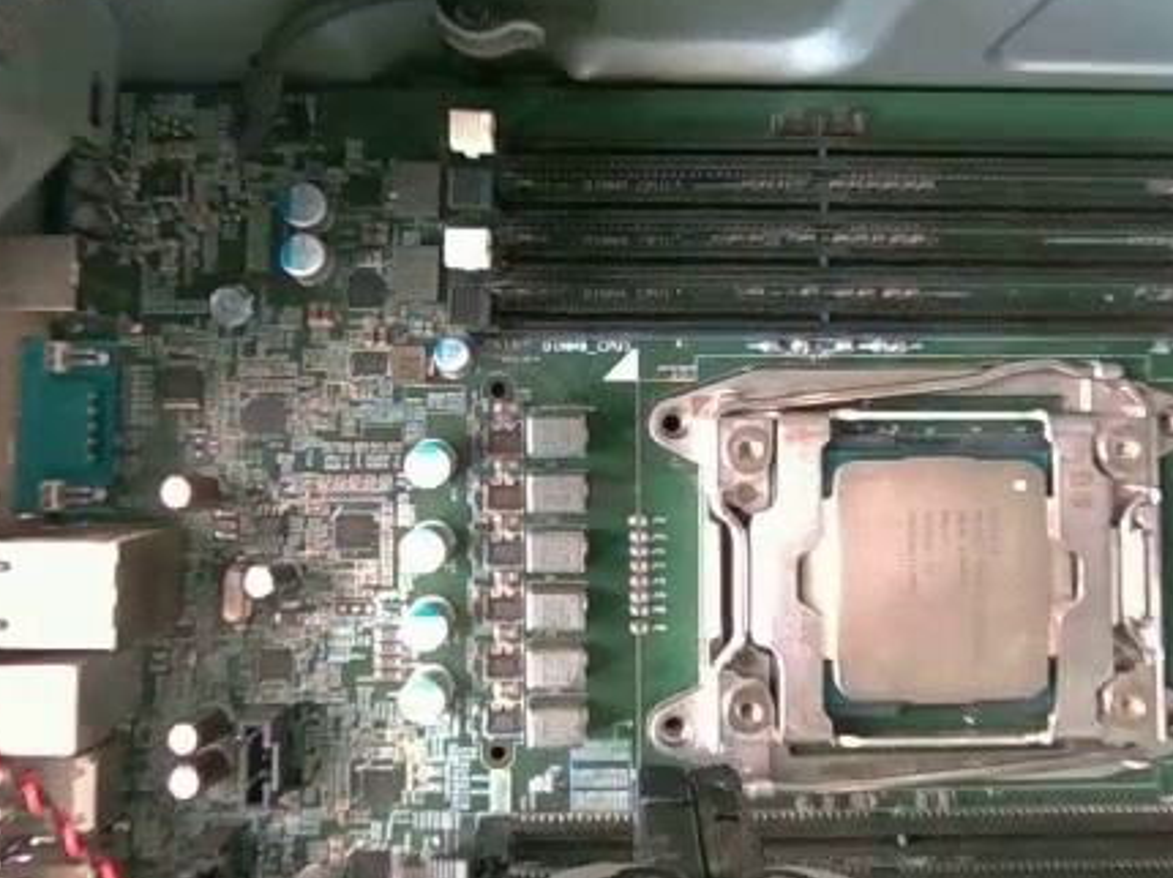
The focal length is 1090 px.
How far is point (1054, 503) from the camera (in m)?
0.194
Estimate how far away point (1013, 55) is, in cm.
19.3
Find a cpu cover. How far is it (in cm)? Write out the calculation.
Pixel: (1144, 522)
Endpoints: (703, 579), (1161, 573)
Size in the image = √((1161 − 703)² + (579 − 573)²) = 458 px
Actual size ≈ 8.4 cm
Depth = focal length × actual size ÷ size in the image = 1090 × 8.4 ÷ 458 = 20.0 cm
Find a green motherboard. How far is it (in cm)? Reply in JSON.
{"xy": [287, 522], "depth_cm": 19.7}
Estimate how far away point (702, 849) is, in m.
0.127
